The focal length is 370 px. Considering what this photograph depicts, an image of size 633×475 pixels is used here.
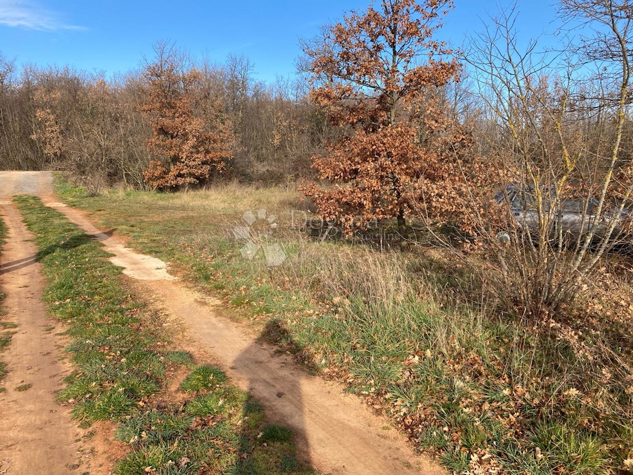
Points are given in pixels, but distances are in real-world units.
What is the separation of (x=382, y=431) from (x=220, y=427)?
160 centimetres

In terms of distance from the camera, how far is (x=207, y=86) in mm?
35219

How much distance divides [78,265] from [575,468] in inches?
370

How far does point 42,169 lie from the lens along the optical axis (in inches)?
1528

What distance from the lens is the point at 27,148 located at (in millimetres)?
38938

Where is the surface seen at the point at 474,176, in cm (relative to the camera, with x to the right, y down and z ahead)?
(286, -110, 667)

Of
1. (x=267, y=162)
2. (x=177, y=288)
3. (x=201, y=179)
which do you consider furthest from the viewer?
(x=267, y=162)

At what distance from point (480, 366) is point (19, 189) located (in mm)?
29370

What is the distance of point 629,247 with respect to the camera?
17.4ft

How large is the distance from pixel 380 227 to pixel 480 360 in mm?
8280

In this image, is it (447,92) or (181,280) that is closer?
(181,280)

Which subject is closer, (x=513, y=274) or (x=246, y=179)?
(x=513, y=274)

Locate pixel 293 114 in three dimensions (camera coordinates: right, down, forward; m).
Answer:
(-2.26, -12.07, 36.22)

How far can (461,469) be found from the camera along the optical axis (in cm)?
312

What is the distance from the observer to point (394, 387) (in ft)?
13.7

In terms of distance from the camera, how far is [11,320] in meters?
5.79

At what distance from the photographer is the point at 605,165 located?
495 centimetres

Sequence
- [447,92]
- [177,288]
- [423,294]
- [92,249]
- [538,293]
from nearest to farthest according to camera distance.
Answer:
[538,293] < [423,294] < [177,288] < [92,249] < [447,92]

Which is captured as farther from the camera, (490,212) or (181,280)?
(181,280)

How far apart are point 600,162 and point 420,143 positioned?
17.9 feet

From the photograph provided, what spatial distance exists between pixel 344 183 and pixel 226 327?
261 inches

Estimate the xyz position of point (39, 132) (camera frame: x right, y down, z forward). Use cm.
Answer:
(-2834, -1072, 3769)

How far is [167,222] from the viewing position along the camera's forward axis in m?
15.0
